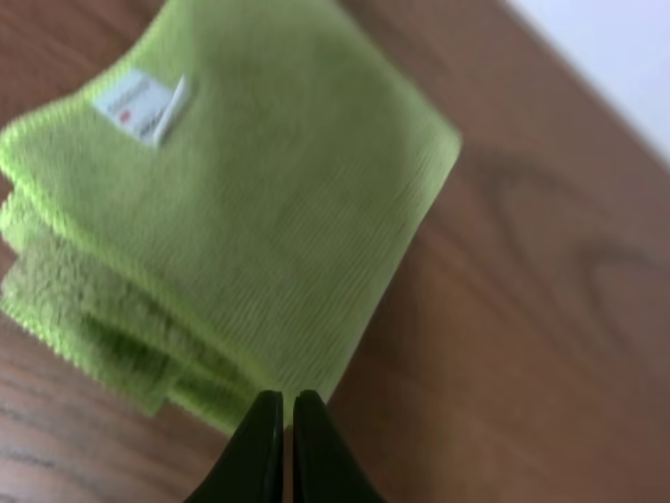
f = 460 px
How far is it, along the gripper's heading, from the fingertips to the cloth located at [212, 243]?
7.3 cm.
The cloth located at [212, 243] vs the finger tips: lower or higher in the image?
Higher.
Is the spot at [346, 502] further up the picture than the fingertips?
No.
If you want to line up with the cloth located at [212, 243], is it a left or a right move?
Left.
